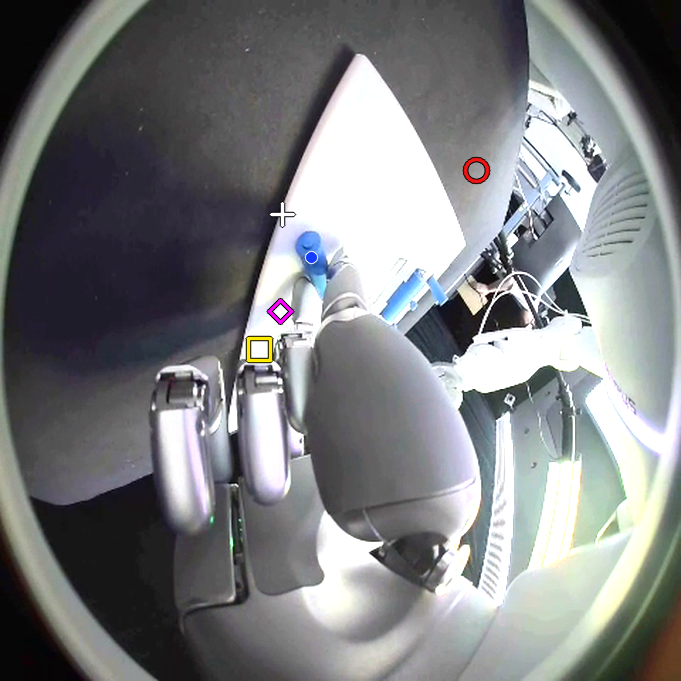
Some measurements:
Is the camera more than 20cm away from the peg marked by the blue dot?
Nope.
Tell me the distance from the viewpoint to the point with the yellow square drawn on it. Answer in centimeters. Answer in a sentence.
The point with the yellow square drawn on it lies at roughly 16.1cm from the camera.
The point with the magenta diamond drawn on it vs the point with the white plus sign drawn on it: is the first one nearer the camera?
Nope.
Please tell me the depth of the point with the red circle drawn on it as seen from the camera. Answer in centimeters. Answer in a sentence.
From the lens, the point with the red circle drawn on it is about 14.6cm away.
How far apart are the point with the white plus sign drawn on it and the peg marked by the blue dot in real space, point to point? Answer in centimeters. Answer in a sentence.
Between the point with the white plus sign drawn on it and the peg marked by the blue dot, the distance is 2.6cm.
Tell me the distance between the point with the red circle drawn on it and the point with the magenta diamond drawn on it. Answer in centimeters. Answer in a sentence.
The Euclidean distance from the point with the red circle drawn on it to the point with the magenta diamond drawn on it measures 23.9cm.
